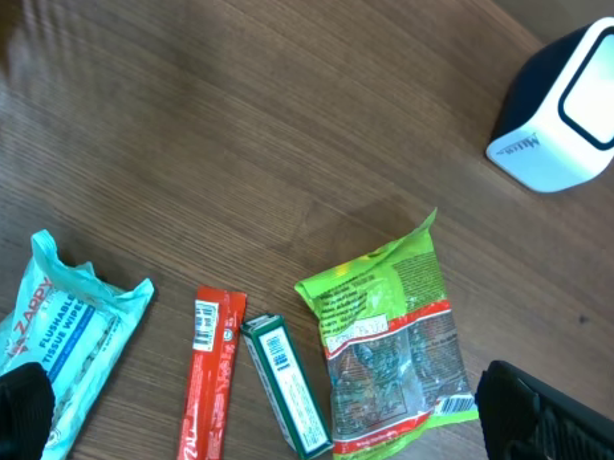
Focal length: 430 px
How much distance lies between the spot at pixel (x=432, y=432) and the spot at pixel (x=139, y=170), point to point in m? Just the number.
0.311
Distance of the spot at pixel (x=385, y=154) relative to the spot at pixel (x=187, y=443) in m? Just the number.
0.269
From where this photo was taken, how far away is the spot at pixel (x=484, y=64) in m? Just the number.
0.434
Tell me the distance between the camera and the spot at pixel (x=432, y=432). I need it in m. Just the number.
0.363
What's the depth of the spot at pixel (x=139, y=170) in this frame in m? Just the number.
0.287
